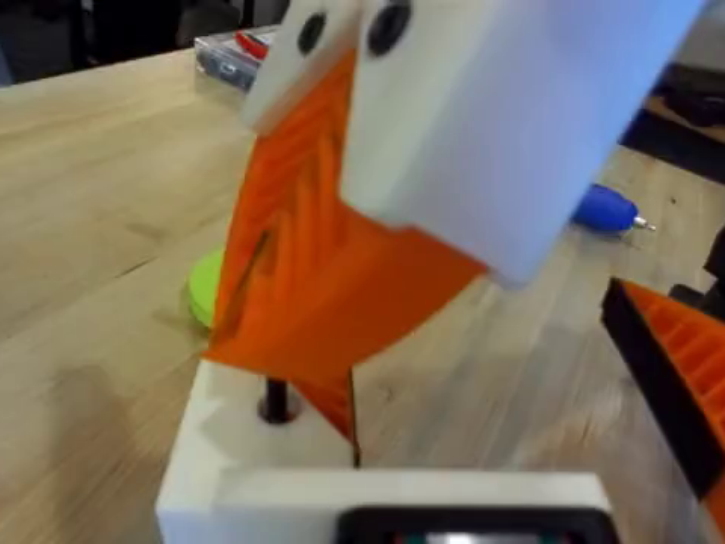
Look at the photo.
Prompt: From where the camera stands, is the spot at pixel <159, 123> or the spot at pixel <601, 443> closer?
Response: the spot at pixel <601, 443>

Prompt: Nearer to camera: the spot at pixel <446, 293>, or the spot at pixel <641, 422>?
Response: the spot at pixel <446, 293>

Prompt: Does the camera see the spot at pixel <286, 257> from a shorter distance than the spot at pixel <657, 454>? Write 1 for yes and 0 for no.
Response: 1

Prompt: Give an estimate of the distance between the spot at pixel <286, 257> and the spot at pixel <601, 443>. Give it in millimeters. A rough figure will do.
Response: 341 mm

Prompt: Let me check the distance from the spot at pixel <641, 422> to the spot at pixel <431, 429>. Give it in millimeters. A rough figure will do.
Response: 167 mm

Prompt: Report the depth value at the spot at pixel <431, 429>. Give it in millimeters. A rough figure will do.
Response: 357 mm

